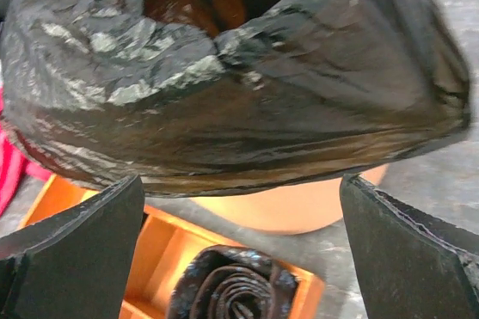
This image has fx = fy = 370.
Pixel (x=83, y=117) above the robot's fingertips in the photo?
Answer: Yes.
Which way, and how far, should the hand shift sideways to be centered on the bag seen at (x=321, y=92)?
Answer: Right: 1.3 inches.
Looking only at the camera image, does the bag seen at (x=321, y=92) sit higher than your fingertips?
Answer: Yes.
